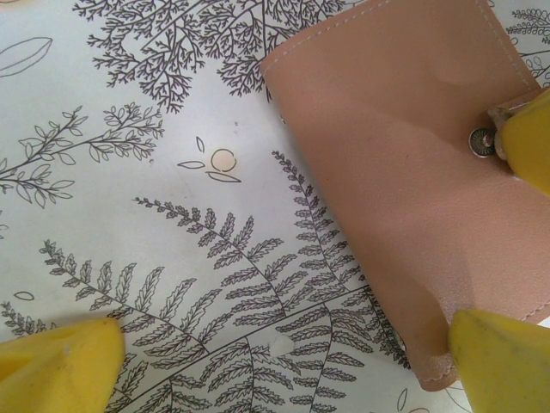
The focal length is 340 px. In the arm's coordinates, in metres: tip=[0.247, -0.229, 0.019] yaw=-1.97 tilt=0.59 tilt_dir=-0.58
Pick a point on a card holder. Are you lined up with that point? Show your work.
Card holder: at (382, 89)
Going straight down, the gripper lands at: (281, 324)
Error right in the picture ≈ 0.028 m
Error up in the picture ≈ 0.066 m
Picture right, in the arm's axes = (cos(yaw), sin(yaw)) = (cos(-1.97), sin(-1.97)) = (-0.389, -0.921)
Picture up, in the arm's axes = (-sin(yaw), cos(yaw)) = (0.921, -0.389)
Move = error right · picture right + error up · picture up = 0.028 · (-0.389, -0.921) + 0.066 · (0.921, -0.389) = (0.050, -0.051) m
New position = tip + move = (0.247, -0.229) + (0.050, -0.051) = (0.297, -0.280) m
Distance to move = √(0.050² + (-0.051)²) = 0.071 m
Lined up (within 0.02 m)? 0.071 ≥ 0.02, so no
